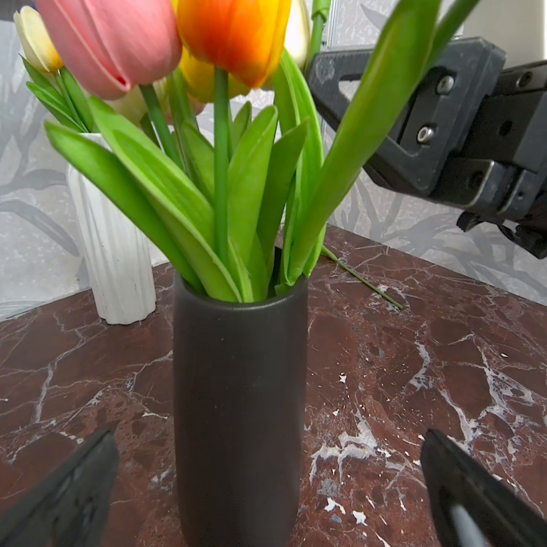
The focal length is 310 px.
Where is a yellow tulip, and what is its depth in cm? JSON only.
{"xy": [40, 54], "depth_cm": 28.1}
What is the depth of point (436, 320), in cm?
49.2
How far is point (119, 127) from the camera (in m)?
0.098
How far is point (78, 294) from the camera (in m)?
0.504
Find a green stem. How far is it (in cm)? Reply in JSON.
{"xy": [393, 301], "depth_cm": 53.1}
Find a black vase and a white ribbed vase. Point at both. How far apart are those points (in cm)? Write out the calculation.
Black vase: pixel (238, 344), depth ≈ 13.8 cm
White ribbed vase: pixel (116, 247), depth ≈ 39.3 cm
Gap in the image plane ≈ 19.1 cm
Depth gap = 39.3 − 13.8 = 25.5 cm
Straight-line distance = √(gap in the image plane² + depth gap²) = √(19.1² + 25.5²) = 31.9 cm
